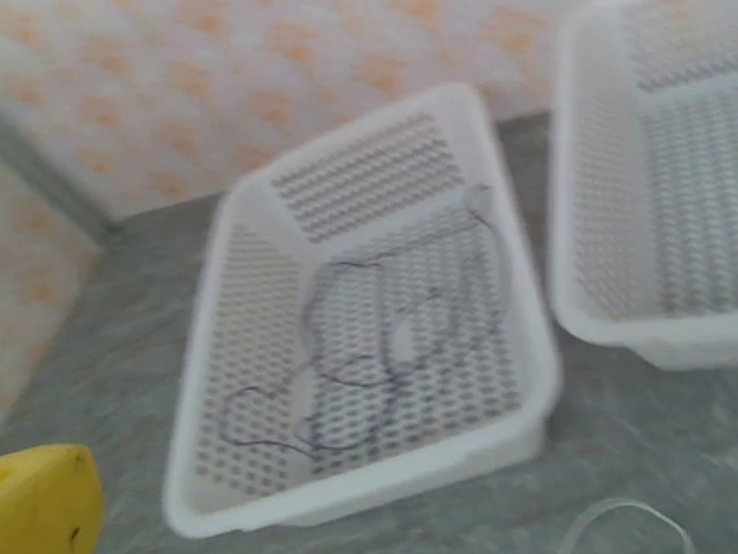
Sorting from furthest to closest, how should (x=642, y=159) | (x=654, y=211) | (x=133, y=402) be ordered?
1. (x=133, y=402)
2. (x=642, y=159)
3. (x=654, y=211)

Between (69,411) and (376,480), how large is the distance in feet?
1.59

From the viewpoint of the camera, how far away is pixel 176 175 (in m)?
0.87

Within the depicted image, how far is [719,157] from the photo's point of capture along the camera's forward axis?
0.51 meters

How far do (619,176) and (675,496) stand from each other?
24.0 cm

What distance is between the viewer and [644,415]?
1.410ft

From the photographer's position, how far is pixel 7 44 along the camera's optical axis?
75.5cm

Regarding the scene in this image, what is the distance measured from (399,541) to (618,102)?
1.294 ft

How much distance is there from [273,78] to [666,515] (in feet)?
1.80

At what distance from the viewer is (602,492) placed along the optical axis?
1.364ft

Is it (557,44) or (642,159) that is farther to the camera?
(557,44)

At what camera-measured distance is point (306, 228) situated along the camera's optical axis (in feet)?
2.20

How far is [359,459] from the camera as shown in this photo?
513mm

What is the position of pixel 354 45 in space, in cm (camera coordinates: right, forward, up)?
(-1.4, 65.7, 23.0)

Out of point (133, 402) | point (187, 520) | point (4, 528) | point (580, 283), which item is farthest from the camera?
point (133, 402)

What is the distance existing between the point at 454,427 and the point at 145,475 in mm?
300

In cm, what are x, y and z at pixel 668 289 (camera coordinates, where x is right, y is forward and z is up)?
(21.3, 46.6, -0.9)

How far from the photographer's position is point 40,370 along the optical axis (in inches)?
32.45

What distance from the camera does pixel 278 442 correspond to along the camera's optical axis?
0.53 m

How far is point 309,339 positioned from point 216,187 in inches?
13.47

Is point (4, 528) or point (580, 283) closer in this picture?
point (4, 528)

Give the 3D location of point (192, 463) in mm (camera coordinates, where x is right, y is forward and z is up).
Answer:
(-115, 463, -122)

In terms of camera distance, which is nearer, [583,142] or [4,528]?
[4,528]
